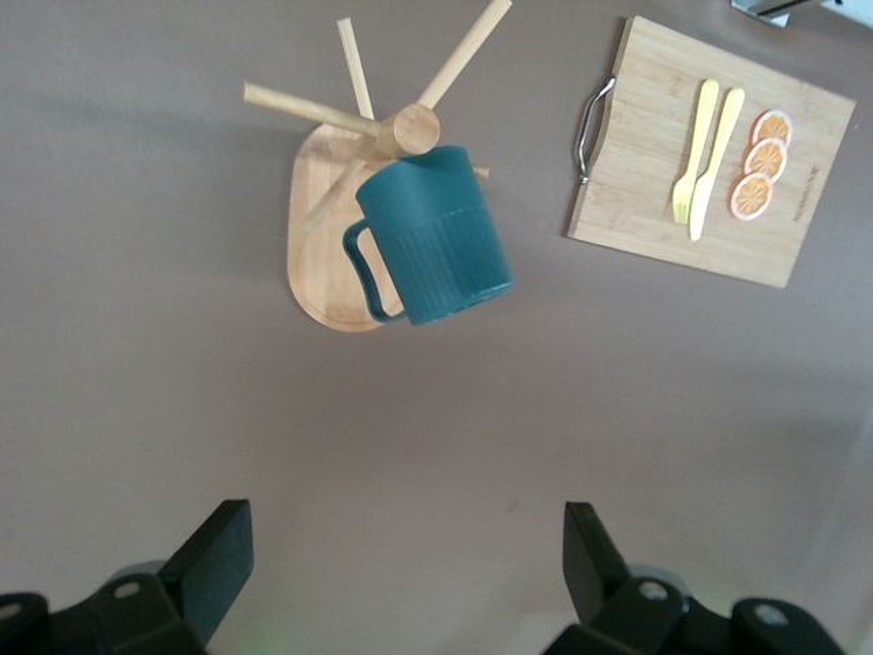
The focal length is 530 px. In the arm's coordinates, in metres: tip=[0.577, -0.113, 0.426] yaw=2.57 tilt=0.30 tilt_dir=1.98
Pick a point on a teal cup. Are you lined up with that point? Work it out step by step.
Teal cup: pixel (428, 221)
Where the gripper would land: (330, 296)
Offset right in the picture ≈ 0.052 m
Offset up in the picture ≈ 0.085 m
Picture right, in the arm's axes = (cos(yaw), sin(yaw)) = (cos(2.57), sin(2.57)) = (-0.841, 0.541)
Picture up, in the arm's axes = (-sin(yaw), cos(yaw)) = (-0.541, -0.841)
Move = offset right · picture right + offset up · picture up = 0.052 · (-0.841, 0.541) + 0.085 · (-0.541, -0.841) = (-0.090, -0.043) m
New position = tip + move = (0.577, -0.113) + (-0.090, -0.043) = (0.487, -0.156) m
Length of the move = √((-0.090)² + (-0.043)²) = 0.100 m
Lined up (within 0.02 m)? 0.100 ≥ 0.02, so no
